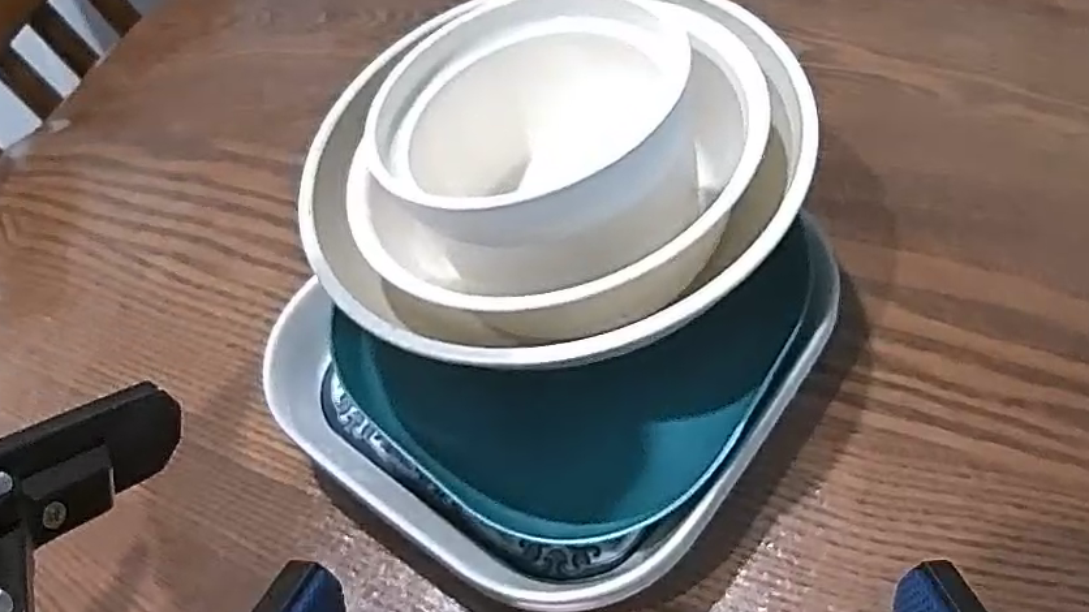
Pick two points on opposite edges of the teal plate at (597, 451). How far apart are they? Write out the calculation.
Real span ≈ 11.0 cm
Opposite edges: (393, 441), (784, 364)
Span in the image = sqrt((784 - 393)^2 + (441 - 364)^2) = 399 px
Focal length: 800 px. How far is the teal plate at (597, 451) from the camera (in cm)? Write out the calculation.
Depth = focal length * real span / span in the image = 800 * 11.0 / 399 = 22.1 cm
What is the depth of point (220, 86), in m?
0.389
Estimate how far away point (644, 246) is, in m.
0.189
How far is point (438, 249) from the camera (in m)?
0.191
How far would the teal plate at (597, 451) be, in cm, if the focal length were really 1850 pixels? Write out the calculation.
Depth = focal length * real span / span in the image = 1850 * 11.0 / 399 = 51.0 cm
